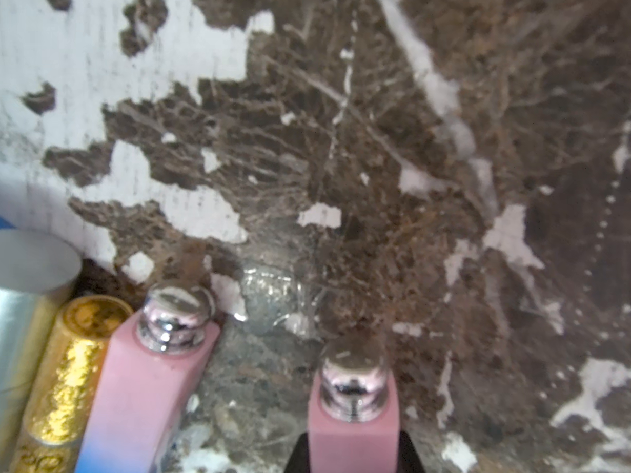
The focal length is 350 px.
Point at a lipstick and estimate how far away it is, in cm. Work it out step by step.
Pixel: (160, 349)
Endpoints: (96, 393), (176, 428)
Apparent span = √((176 − 96)² + (428 − 393)²) = 87 px
Physical span ≈ 2.1 cm
Distance = focal length × physical span ÷ apparent span = 350 × 2.1 ÷ 87 = 8.4 cm
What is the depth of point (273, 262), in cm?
9.4
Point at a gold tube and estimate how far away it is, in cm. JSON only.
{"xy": [88, 320], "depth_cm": 8.9}
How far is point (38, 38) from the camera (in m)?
0.08
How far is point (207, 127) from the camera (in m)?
0.09
